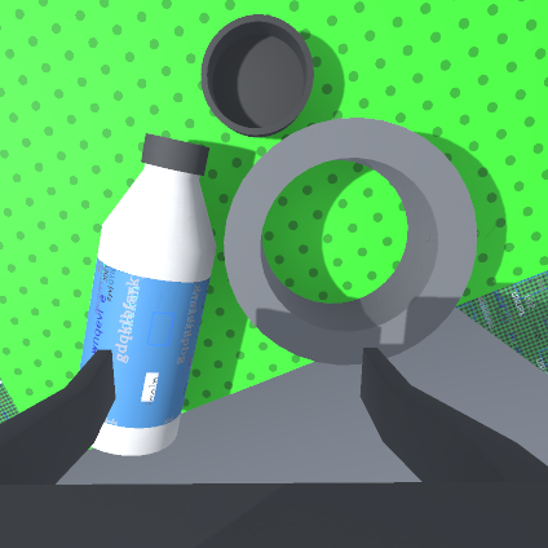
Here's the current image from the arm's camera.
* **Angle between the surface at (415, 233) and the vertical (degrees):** 0
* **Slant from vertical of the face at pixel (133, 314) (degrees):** 90
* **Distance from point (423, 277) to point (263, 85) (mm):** 119
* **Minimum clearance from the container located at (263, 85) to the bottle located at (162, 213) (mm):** 12
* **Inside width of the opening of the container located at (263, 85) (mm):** 45
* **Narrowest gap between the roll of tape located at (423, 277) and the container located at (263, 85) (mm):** 5
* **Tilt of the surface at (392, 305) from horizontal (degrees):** 90
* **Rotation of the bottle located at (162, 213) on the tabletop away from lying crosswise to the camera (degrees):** 77
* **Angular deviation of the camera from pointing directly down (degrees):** 12
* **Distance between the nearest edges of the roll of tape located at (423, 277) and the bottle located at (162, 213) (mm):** 6
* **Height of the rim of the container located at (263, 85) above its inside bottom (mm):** 20
